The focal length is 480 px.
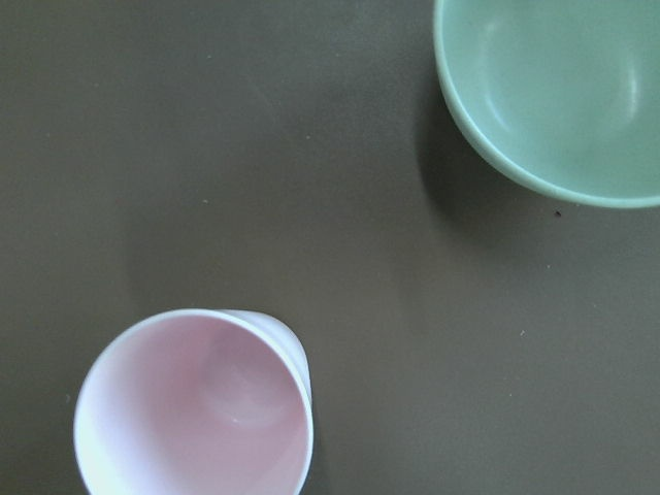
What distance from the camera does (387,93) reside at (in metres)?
0.23

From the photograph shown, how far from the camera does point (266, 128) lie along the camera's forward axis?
9.21 inches

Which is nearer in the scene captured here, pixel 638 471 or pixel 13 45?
pixel 638 471

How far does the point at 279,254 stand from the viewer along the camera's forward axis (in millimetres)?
233

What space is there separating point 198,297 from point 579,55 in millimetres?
216

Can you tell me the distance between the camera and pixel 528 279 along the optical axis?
226 mm

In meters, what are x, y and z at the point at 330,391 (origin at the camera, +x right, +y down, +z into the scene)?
(0.000, 0.070, 0.230)

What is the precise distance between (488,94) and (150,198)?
0.17 m

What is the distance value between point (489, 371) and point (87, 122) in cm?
23.2

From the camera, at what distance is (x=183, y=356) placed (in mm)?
219

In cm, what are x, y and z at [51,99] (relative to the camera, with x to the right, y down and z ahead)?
(-14.1, -7.4, 24.0)

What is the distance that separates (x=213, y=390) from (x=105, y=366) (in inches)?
3.41

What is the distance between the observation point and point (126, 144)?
0.779 ft

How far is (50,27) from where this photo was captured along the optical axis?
0.24 meters

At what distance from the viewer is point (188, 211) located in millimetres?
235

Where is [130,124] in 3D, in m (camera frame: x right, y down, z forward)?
(-0.100, -0.061, 0.238)

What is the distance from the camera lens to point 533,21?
0.23 m

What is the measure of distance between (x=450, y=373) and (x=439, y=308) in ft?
0.10

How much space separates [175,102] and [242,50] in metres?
0.04
